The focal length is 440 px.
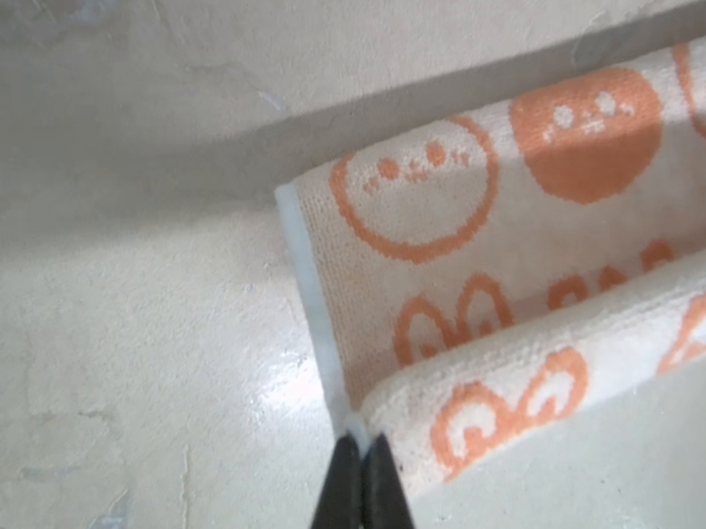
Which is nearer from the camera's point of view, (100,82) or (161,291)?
(100,82)

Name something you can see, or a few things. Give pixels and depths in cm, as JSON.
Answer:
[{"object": "orange rabbit towel", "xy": [611, 188], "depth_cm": 14.1}]

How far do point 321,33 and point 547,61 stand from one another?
8.0cm

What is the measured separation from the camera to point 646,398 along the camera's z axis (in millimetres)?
197

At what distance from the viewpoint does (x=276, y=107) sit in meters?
0.140

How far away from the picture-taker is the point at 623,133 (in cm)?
13.9

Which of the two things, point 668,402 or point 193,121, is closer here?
point 193,121

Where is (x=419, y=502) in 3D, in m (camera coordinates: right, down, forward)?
(0.028, 0.091, 0.194)

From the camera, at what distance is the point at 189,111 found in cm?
13.7

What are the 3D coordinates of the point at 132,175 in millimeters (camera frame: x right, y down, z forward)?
(-70, -27, 141)

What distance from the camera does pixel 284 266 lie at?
0.156m

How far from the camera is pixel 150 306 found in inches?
6.07

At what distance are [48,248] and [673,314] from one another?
0.183m

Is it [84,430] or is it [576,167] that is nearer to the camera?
[576,167]

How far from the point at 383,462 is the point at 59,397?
12.9cm

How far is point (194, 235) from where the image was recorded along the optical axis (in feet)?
0.489

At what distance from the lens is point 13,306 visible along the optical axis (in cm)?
14.8
